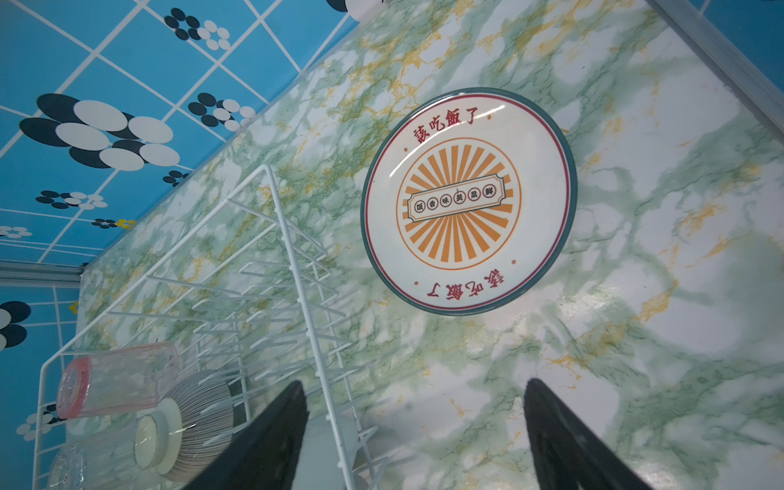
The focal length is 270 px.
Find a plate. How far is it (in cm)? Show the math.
Position in the image: (469, 194)
Edges: (376, 155), (561, 248)
Size in the image = sqrt((561 - 376)^2 + (248 - 155)^2) = 207 px
Actual size: about 19.6 cm
Depth = focal length * actual size / size in the image = 270 * 19.6 / 207 = 25.6 cm
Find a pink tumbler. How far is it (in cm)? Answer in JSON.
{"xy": [112, 381], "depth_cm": 33.4}
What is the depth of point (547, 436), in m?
0.071
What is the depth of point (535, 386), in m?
0.084
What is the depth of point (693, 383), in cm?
18.8
